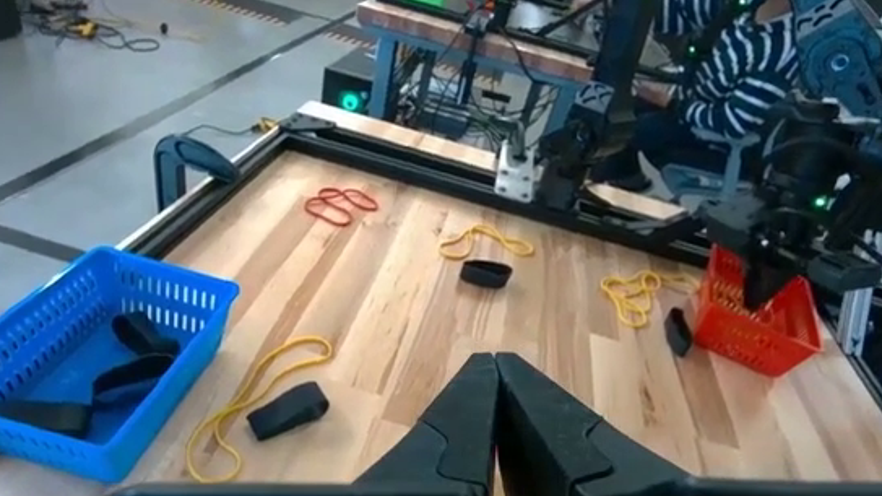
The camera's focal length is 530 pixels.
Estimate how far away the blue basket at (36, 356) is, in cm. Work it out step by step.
True size ≈ 14.9 cm
Opposite edges: (5, 453), (148, 259)
Size in pixels = √((148 - 5)² + (453 - 259)²) = 241 px
Distance = focal length × true size / size in pixels = 530 × 14.9 / 241 = 32.8 cm
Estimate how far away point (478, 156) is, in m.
0.80
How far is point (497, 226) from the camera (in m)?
0.66
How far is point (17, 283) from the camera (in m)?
1.53
